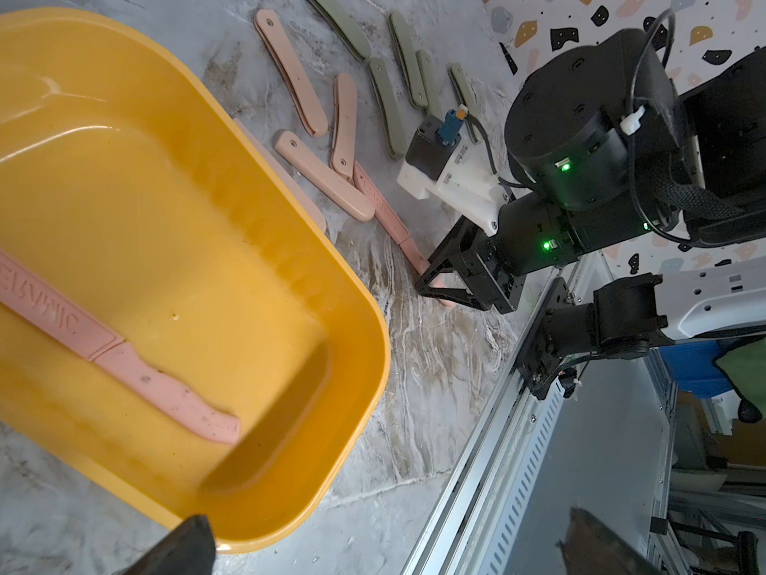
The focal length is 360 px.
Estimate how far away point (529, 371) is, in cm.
46.9
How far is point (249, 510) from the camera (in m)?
0.20
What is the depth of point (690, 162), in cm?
19.8
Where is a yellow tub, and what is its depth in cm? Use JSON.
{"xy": [57, 133], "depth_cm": 19.5}
